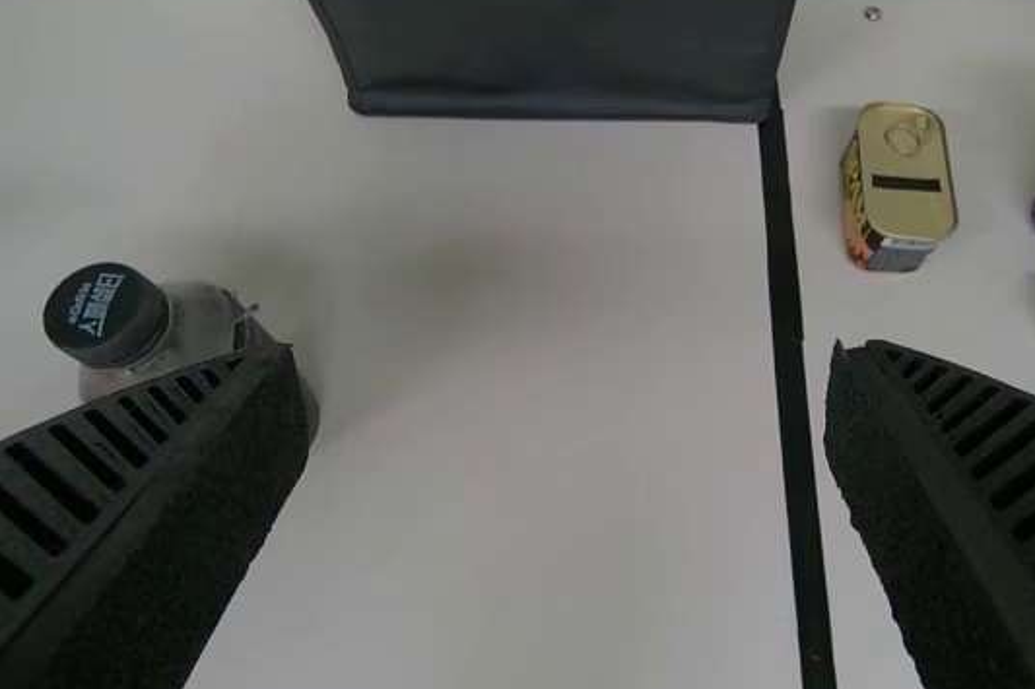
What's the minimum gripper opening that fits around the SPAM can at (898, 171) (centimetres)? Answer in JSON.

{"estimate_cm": 6.5}

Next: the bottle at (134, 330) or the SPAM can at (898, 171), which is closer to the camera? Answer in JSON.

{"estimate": "bottle"}

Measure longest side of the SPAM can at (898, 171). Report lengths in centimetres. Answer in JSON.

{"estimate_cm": 10.9}

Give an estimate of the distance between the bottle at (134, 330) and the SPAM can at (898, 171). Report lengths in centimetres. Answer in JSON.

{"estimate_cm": 41.1}

